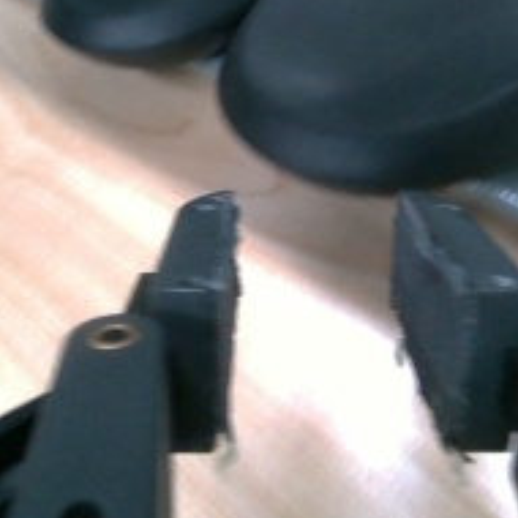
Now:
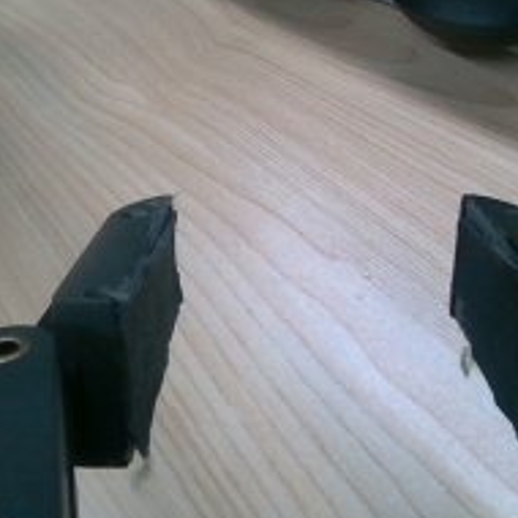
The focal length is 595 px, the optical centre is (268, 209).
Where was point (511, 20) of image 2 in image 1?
[411, 164]
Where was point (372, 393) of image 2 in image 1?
out of view
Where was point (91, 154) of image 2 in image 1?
out of view
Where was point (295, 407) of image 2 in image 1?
out of view
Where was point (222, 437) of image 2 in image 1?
out of view
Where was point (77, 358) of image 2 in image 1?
on the gripper
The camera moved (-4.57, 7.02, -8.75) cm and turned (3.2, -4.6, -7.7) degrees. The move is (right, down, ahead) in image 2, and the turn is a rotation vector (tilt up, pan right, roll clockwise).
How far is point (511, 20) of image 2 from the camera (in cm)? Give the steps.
Match in image 1: (411, 164)
Lens distortion: small
With the camera's turn undone = (411, 164) rotated by (-3.2, 4.6, 7.7) degrees = (465, 220)
Disparity in y = 220 − 20 = 200 px
Pixels from centre = 220 − 209 = 11 px
Depth = (focal length × move down − pixels from centre × move ahead) / disparity = (595 × 7.02 − 11 × (-8.75)) / 200 = (4176.9 − (-96.25)) / 200 = 4273.15 / 200 = 21.4 cm
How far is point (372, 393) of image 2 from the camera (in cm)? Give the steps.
Match in image 1: out of view, so can't triangulate
Estimated depth ≈ 17.4 cm
